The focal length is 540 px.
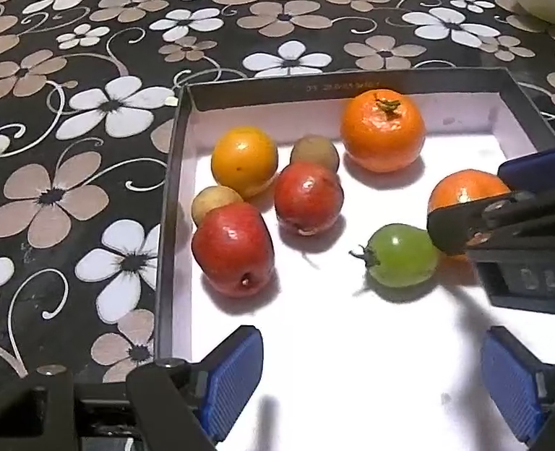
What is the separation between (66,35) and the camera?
1.337 ft

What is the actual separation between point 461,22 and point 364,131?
0.743ft

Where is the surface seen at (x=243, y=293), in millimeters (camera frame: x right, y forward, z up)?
(-14, 214, -27)

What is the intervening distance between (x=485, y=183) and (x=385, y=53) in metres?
0.187

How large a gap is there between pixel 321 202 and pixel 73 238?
0.124 metres

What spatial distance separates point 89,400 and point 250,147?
16.5cm

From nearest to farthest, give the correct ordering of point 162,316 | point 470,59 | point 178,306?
point 162,316
point 178,306
point 470,59

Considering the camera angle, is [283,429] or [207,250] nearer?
[283,429]

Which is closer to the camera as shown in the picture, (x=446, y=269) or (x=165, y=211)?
(x=165, y=211)

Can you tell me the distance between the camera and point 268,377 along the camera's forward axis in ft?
0.649

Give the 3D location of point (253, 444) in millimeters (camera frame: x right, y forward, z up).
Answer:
(-11, 180, -77)

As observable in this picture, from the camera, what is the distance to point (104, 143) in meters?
0.305

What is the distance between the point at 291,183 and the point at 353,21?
23.2 cm

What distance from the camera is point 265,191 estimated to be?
26.2 centimetres

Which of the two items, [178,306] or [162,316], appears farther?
[178,306]

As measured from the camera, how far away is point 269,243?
8.40 inches

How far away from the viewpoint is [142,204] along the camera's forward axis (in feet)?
0.880

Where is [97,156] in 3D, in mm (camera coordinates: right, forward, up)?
(-103, 295, 38)

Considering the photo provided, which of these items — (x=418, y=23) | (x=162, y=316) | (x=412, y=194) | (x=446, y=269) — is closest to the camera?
(x=162, y=316)

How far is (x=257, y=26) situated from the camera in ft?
1.308

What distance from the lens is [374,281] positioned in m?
0.226

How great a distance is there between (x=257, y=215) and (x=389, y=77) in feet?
0.364

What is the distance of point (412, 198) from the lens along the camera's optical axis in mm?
260
